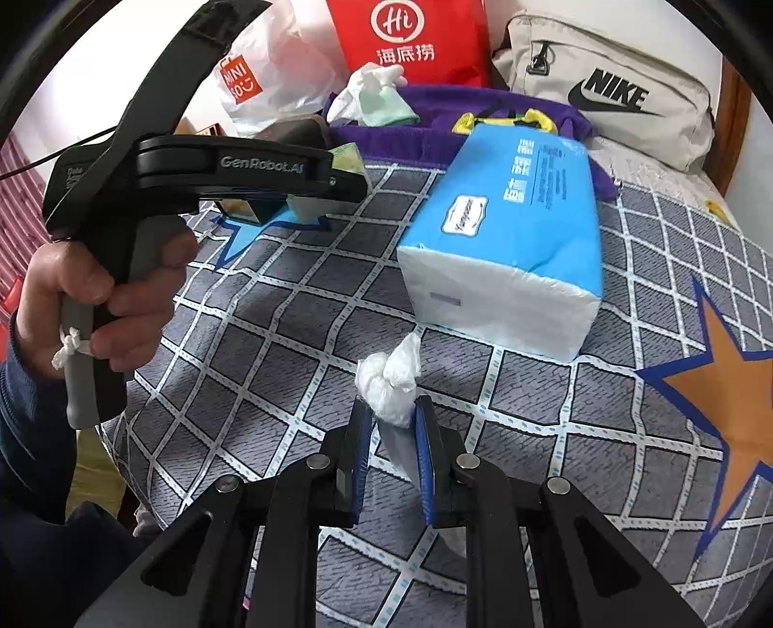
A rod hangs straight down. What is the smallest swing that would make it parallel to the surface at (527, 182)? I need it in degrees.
89
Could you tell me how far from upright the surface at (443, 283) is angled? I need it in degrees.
2
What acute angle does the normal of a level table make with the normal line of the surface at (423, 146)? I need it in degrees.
86
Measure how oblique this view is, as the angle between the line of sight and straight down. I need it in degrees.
36
